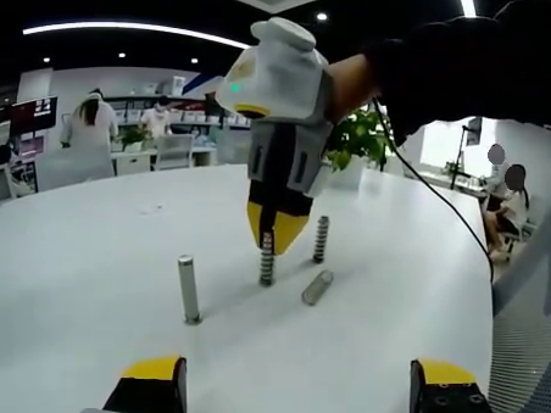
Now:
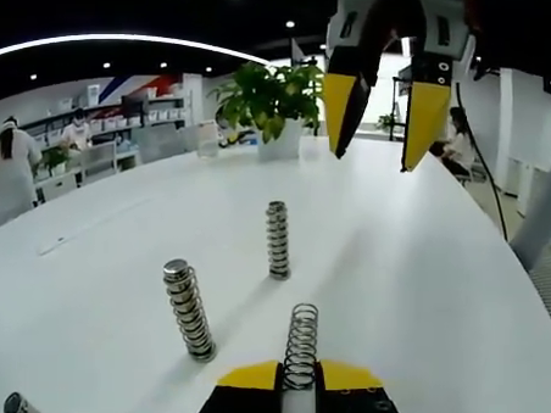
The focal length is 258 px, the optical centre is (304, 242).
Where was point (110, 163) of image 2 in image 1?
[185, 153]
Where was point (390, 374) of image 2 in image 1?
[360, 314]
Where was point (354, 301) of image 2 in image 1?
[355, 281]
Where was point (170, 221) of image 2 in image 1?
hidden
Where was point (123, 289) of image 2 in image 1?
[217, 246]
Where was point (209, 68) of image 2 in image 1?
hidden
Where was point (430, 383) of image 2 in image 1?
[380, 324]
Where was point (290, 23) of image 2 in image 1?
hidden
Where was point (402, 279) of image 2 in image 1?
[391, 279]
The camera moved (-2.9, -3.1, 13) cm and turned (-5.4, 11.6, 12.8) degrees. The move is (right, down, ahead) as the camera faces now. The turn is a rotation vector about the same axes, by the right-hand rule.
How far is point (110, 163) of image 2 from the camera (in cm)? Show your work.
Match in image 1: (185, 153)
Lens distortion: too large to triangulate
Depth by eye ≈ 213.7 cm
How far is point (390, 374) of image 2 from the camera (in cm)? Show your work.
Match in image 1: (360, 314)
Lens distortion: too large to triangulate
Depth by eye ≈ 11.5 cm
